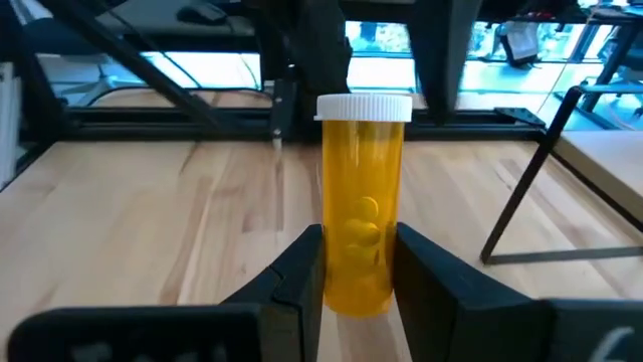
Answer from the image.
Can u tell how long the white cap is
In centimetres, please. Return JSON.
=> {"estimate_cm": 2.7}
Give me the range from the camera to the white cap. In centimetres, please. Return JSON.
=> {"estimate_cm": 8.8}
